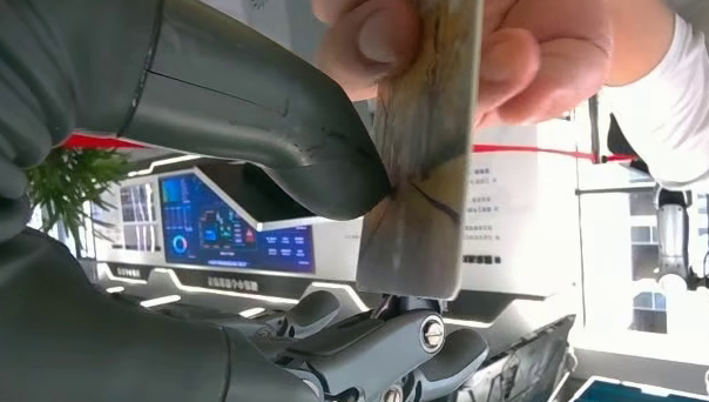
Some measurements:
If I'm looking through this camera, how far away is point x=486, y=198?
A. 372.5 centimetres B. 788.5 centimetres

A.

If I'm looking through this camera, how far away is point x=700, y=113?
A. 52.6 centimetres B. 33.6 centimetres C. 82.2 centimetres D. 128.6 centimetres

A.

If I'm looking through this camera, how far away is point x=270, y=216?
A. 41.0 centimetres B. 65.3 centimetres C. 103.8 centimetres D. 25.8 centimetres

C.

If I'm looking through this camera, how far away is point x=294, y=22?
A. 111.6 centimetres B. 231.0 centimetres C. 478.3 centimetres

A.

